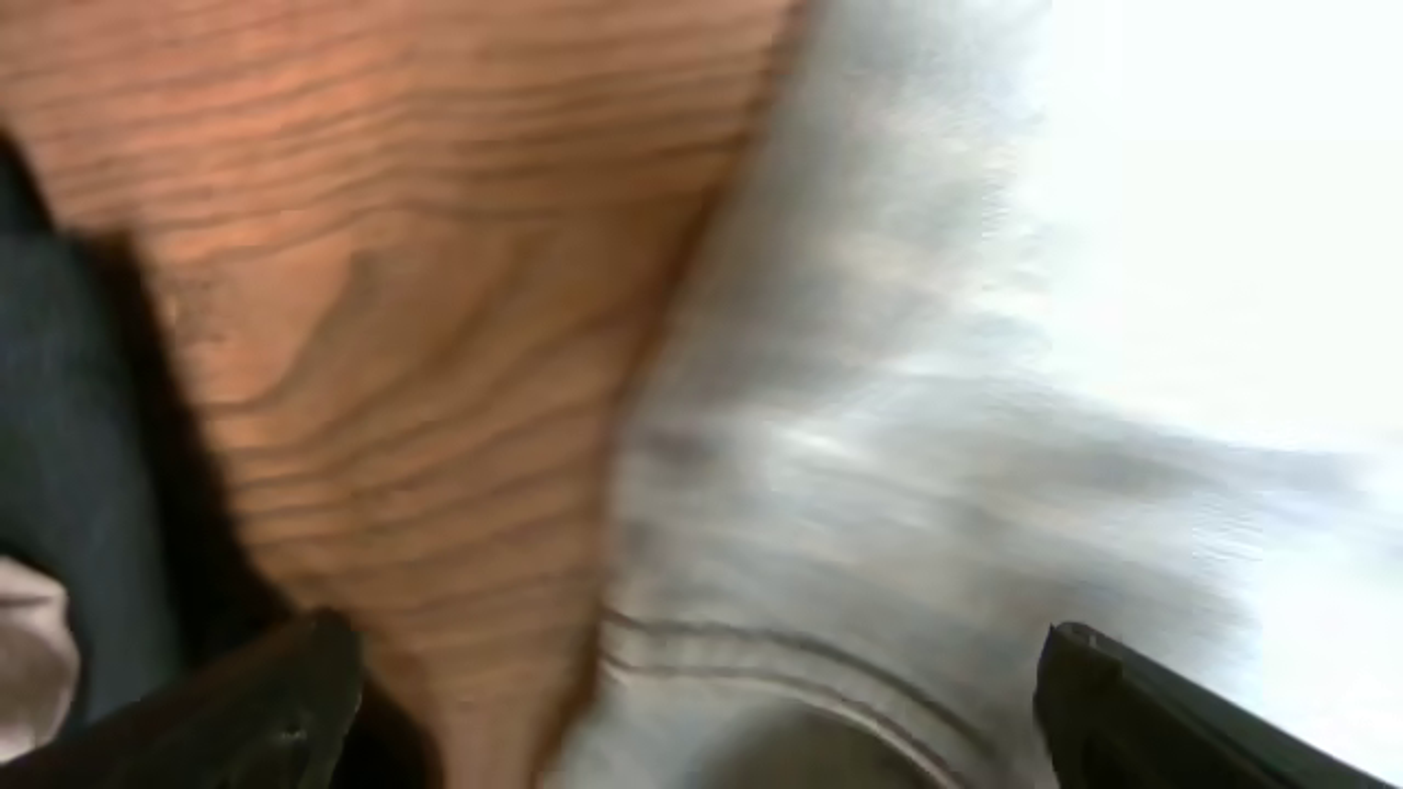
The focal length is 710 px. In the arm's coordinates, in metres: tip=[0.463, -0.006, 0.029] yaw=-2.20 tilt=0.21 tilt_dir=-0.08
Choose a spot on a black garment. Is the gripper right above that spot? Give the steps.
Black garment: pixel (75, 483)
Where the gripper would land: (722, 530)
Gap right in the image ~ -0.105 m
Gap up in the image ~ 0.013 m
Image right, in the arm's axes = (cos(yaw), sin(yaw)) = (cos(-2.20), sin(-2.20)) = (-0.589, -0.808)
Image up, in the arm's axes = (-sin(yaw), cos(yaw)) = (0.808, -0.589)
Move = gap right * image right + gap up * image up = -0.105 * (-0.589, -0.808) + 0.013 * (0.808, -0.589) = (0.072, 0.077) m
New position = tip + move = (0.463, -0.006) + (0.072, 0.077) = (0.535, 0.071) m
Distance to move = sqrt(0.072**2 + 0.077**2) = 0.105 m
Lined up (within 0.02 m)? 0.105 >= 0.02, so no
